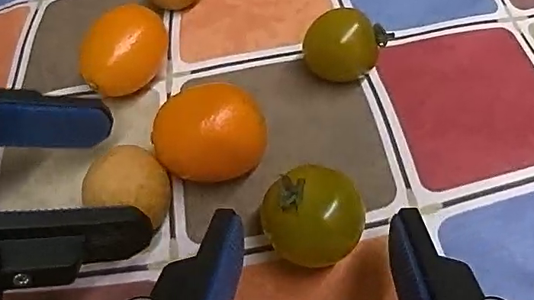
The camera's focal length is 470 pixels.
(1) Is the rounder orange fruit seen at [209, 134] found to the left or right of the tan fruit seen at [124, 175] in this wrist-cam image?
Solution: Right
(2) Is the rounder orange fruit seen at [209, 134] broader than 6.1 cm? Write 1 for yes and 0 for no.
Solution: 0
